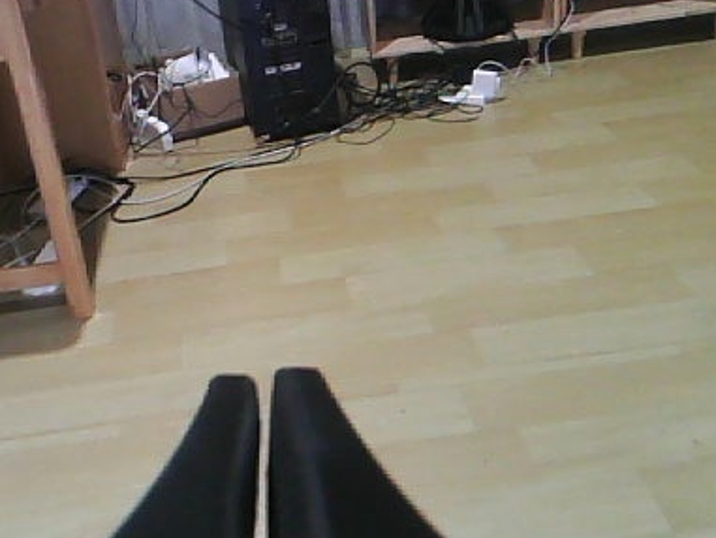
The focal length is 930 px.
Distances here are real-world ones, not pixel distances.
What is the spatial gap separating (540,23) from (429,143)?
0.747m

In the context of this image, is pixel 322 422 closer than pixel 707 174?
Yes

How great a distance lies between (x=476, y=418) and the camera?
155.7cm

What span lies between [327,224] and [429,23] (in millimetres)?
1106

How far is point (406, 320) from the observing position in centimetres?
182.2

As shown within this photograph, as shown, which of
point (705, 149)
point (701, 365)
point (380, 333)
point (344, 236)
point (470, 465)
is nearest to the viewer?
point (470, 465)

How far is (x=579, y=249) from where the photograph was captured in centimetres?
201.9

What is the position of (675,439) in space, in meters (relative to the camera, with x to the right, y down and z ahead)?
(0.476, 0.255, 1.494)

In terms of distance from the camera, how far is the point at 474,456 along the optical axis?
1.484 meters

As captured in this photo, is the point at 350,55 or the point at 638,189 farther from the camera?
the point at 350,55

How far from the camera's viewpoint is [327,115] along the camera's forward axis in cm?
269.3

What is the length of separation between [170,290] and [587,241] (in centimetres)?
89.8

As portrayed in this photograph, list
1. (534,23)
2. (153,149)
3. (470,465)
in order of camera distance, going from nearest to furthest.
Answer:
1. (470,465)
2. (153,149)
3. (534,23)

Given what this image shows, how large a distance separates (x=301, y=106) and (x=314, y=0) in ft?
1.004

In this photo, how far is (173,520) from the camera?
8.3cm

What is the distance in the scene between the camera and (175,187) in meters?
2.486

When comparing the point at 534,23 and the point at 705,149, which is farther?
the point at 534,23

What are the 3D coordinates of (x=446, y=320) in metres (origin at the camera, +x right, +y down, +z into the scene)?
(0.167, 0.098, 1.812)

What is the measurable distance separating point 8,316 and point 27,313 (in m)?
0.039

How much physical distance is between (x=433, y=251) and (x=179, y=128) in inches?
41.52

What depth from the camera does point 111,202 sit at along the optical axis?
2.422m

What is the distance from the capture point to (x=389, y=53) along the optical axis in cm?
297.0

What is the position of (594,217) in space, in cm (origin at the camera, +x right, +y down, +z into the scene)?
(52.3, -11.7, 213.4)
